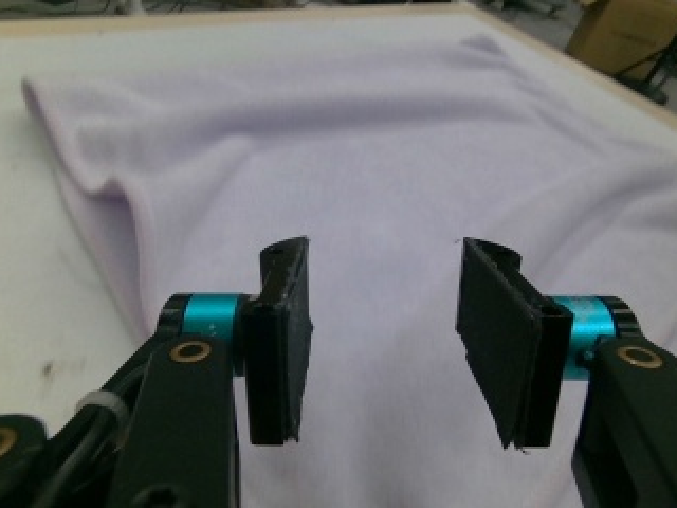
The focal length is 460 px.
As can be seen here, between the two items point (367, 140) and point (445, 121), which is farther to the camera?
point (445, 121)

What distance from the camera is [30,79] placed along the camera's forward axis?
256 millimetres

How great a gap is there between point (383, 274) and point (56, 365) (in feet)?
0.43

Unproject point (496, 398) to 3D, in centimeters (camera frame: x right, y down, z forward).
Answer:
(3.0, 2.8, 8.7)

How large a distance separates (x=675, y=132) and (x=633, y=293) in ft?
0.83

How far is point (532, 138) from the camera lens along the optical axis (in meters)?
0.33

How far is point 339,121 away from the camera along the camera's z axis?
295 millimetres

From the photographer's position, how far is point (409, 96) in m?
0.34

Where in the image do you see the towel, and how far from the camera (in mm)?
(369, 138), 287 mm

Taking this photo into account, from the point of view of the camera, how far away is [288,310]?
0.256ft

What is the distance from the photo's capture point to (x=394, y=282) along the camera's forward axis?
206 millimetres

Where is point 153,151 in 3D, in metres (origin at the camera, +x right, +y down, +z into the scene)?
(-0.096, -0.053, 0.237)

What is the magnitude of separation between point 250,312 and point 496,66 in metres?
0.42

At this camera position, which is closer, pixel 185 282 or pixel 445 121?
pixel 185 282

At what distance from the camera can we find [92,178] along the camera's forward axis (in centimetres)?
21.3

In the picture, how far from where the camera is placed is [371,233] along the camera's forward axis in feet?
0.74

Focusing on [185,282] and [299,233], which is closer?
[185,282]
